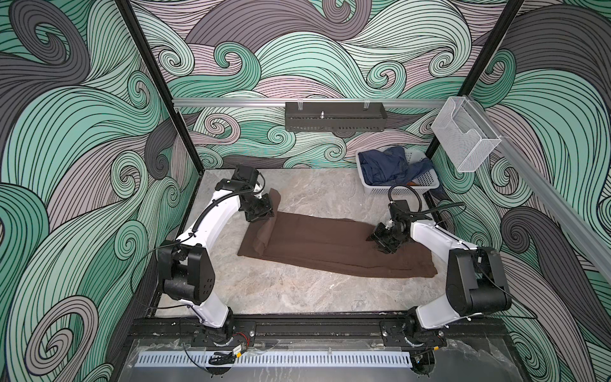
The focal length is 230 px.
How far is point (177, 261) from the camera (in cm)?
49.7
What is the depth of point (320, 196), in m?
1.14
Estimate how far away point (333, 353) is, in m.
0.71
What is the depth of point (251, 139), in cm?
117.0
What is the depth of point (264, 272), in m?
0.89
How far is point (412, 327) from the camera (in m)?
0.66
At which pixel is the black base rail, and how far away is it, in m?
(167, 330), 0.757 m
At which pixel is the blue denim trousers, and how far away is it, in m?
(388, 166), 1.149 m
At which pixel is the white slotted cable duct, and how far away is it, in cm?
(363, 359), 70.7 cm
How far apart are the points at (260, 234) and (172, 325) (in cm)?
41.2
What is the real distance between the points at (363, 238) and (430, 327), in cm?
38.9
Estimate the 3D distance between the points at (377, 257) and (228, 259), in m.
0.59
